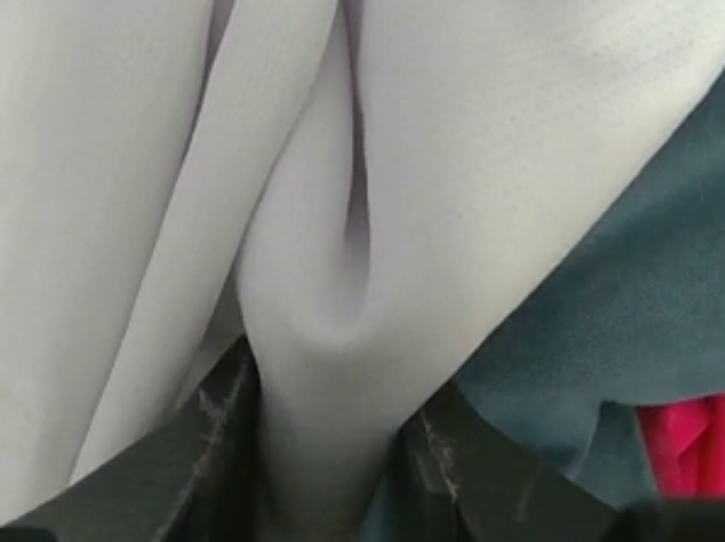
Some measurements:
Tell me the distance between the camera and the surface at <577, 394>. Use mm. Leave out the unit.
146
I'd like the distance from the camera to the surface at <154, 86>. Use mm. Leave out the unit.
141
Would you say the surface at <631, 419> sits under 400 mm away from the camera?
Yes.
